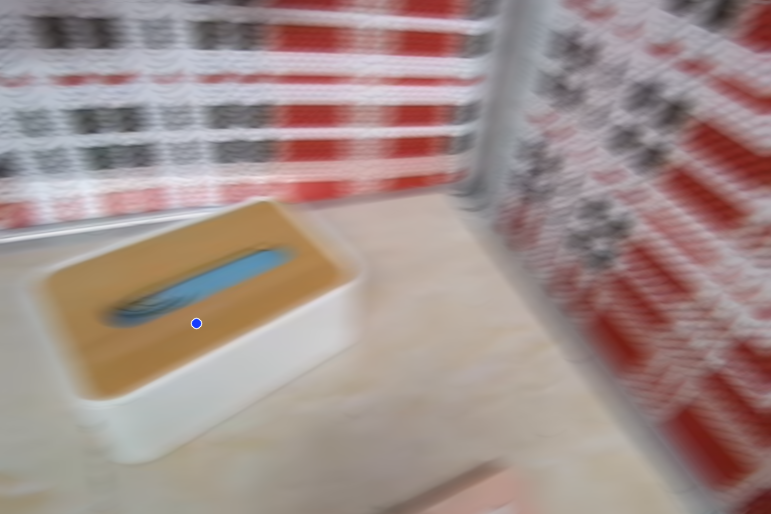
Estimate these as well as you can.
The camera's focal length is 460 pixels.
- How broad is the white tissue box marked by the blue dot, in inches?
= 7.5
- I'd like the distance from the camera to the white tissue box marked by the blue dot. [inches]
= 11.5
